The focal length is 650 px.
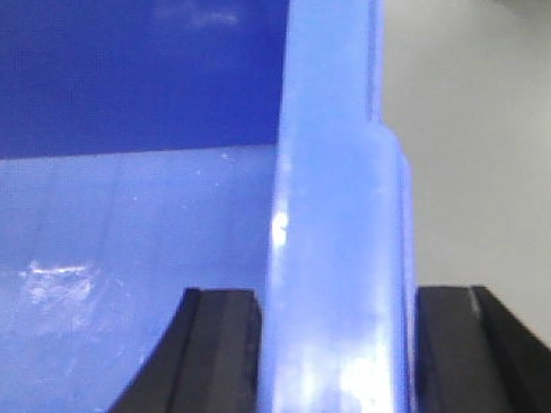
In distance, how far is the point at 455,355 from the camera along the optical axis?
0.097 m

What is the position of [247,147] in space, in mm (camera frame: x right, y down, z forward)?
(-14, -29, 324)

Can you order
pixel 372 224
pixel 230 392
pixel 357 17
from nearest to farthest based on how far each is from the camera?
1. pixel 230 392
2. pixel 372 224
3. pixel 357 17

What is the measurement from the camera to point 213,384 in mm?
95

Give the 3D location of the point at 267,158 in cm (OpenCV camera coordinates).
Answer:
(-0.4, -2.4, 33.0)

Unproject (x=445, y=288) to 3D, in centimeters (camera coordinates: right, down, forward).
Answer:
(3.0, 1.4, 11.2)

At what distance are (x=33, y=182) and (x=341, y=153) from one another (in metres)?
0.247

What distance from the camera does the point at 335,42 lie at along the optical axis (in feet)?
0.455

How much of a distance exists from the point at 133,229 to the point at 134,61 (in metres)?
0.088

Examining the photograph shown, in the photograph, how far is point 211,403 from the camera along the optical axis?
9.1cm

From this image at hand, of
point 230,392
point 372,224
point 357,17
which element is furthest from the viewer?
point 357,17

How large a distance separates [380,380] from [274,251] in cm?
3.0

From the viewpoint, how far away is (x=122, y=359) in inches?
11.59

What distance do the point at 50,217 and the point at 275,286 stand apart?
239 mm

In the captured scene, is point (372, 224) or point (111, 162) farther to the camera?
point (111, 162)

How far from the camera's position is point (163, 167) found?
31.7 cm

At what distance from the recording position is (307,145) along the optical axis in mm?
127

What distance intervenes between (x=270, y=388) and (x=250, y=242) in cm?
20.1

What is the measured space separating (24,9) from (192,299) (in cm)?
18.4

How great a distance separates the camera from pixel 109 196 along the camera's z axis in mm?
325

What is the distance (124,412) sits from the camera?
0.087 m

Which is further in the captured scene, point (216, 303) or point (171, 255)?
point (171, 255)

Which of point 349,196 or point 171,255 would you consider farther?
point 171,255
